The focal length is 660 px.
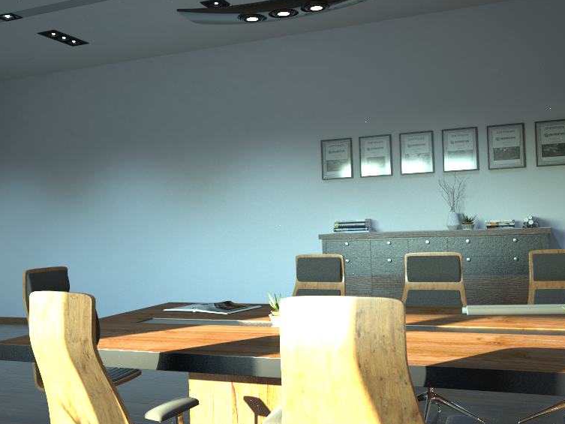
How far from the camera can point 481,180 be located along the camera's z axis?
7507mm

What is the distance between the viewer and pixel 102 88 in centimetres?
934

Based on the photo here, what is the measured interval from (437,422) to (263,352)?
81.6 inches

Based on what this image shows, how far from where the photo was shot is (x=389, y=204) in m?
7.87

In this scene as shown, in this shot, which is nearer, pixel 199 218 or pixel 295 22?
pixel 295 22

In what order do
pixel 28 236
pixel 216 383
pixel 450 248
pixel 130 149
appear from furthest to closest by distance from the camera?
1. pixel 28 236
2. pixel 130 149
3. pixel 450 248
4. pixel 216 383

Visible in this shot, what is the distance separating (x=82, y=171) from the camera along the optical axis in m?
9.45

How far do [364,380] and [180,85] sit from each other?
24.2 feet

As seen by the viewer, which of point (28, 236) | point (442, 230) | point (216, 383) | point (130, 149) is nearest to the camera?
point (216, 383)

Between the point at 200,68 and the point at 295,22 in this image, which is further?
the point at 200,68

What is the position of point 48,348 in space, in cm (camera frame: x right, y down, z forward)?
(-91, 53, 255)

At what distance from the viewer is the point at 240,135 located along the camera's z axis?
8567 mm

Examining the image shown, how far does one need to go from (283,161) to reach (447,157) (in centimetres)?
199

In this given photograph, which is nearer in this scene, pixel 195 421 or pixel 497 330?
pixel 497 330

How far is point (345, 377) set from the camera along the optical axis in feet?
6.75

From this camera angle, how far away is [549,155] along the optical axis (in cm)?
724

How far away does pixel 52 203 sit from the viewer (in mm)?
9650

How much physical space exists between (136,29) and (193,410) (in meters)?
5.42

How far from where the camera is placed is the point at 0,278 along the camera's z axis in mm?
9999

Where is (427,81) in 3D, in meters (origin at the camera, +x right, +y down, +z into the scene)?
(1.65, -1.49, 7.72)

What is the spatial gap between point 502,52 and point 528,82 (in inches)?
17.6

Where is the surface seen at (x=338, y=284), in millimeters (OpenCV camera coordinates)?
(408, 533, 4935)

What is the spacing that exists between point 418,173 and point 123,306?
443cm
